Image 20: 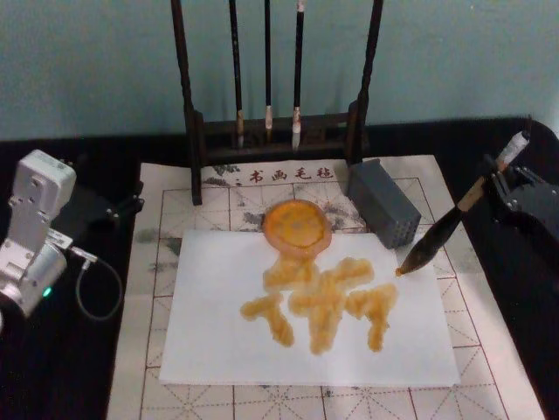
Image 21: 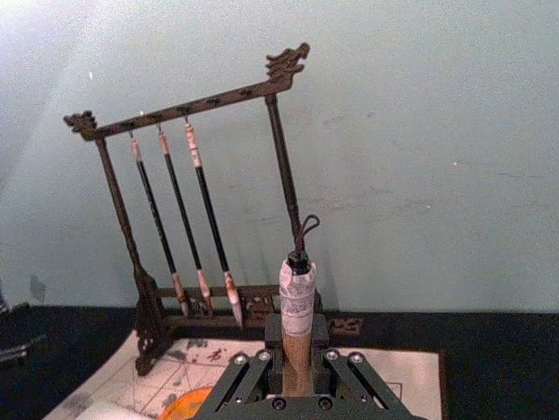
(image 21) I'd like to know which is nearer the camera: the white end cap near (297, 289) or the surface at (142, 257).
the white end cap near (297, 289)
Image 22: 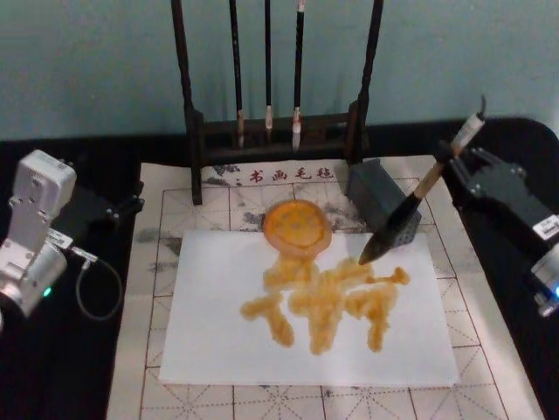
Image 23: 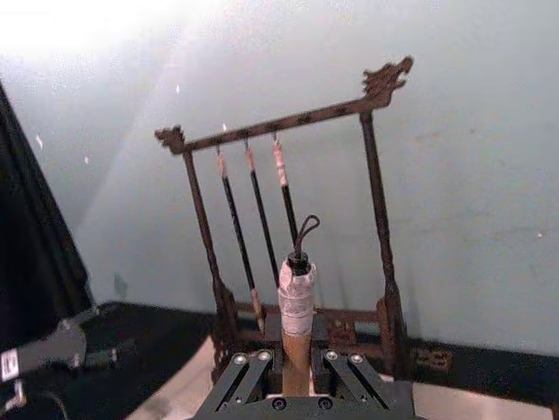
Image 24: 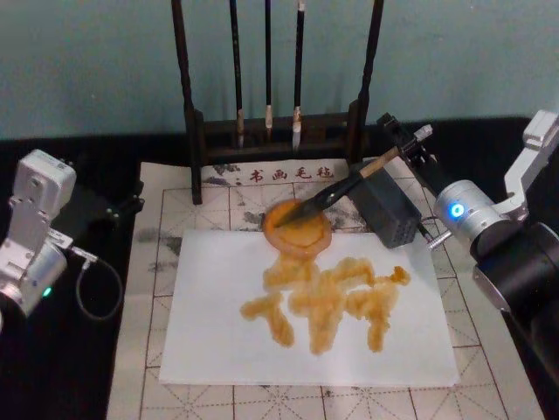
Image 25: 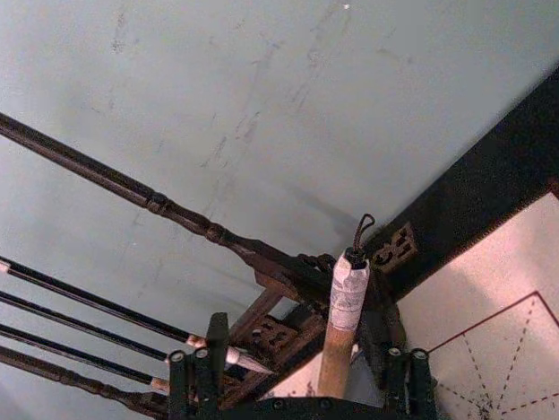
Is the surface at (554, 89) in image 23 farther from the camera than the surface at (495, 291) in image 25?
yes
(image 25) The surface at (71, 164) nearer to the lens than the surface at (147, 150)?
yes
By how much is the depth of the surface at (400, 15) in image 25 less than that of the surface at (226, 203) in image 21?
32.0 centimeters
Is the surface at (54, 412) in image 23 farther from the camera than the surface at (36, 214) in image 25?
yes
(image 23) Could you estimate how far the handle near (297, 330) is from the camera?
about 13.9 centimeters
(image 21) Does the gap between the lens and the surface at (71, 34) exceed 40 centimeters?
yes
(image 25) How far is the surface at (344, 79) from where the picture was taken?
about 27.8 centimeters
